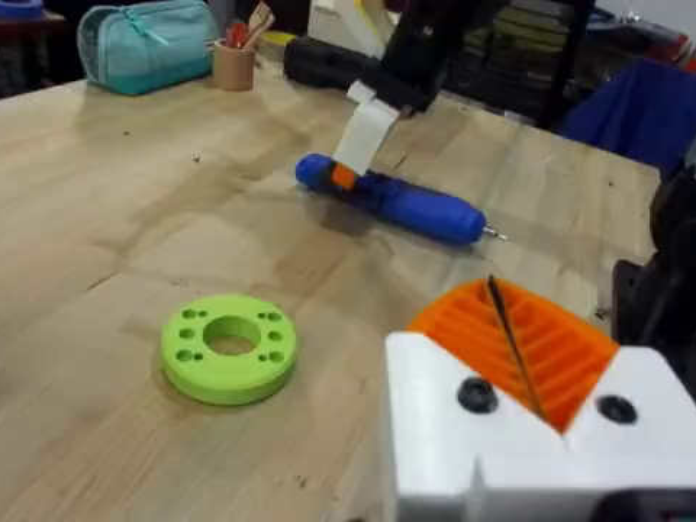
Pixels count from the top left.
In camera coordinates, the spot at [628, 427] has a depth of 10.4cm.
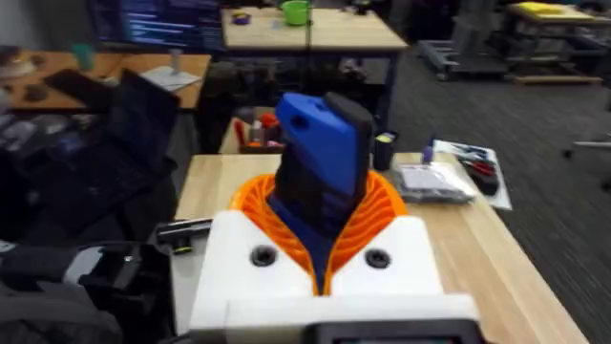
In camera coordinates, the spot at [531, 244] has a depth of 187.5cm.
